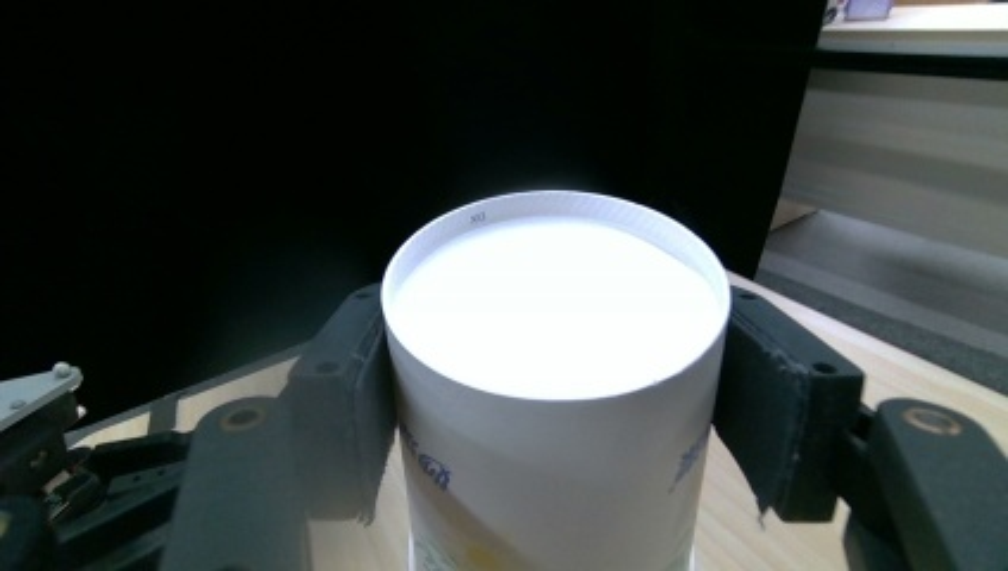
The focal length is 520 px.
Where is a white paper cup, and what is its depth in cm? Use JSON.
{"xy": [555, 291], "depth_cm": 8.5}
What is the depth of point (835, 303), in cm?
157.1
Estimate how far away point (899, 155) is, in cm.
128.6
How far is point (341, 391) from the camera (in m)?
0.069
